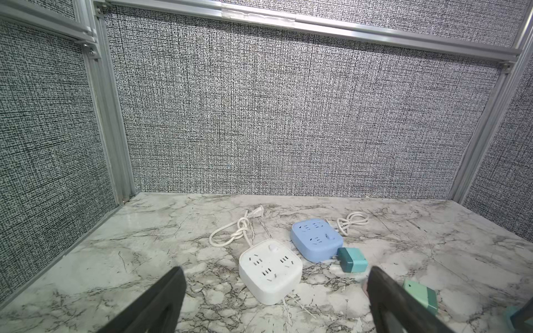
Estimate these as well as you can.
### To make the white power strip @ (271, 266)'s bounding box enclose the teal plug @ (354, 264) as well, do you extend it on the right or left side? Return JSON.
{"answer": "right"}

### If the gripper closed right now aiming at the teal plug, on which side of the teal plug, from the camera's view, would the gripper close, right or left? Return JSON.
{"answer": "left"}

